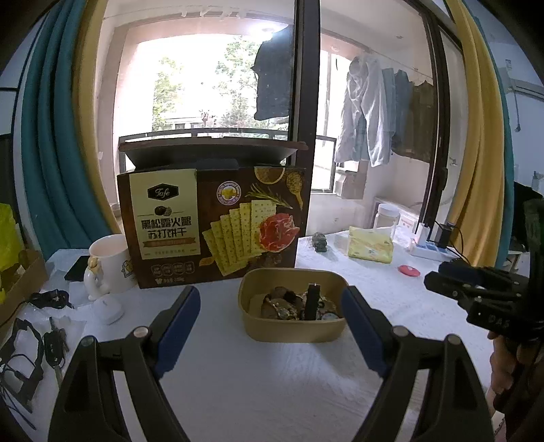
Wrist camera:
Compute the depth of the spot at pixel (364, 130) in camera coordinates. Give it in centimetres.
about 134.3 cm
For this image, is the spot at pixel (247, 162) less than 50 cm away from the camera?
yep
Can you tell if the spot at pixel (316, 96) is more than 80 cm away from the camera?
nope
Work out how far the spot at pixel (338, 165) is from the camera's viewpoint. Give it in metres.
about 2.318 m
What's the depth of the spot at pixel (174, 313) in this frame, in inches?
about 3.1 in
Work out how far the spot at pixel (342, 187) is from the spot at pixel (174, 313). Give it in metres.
about 2.347 m
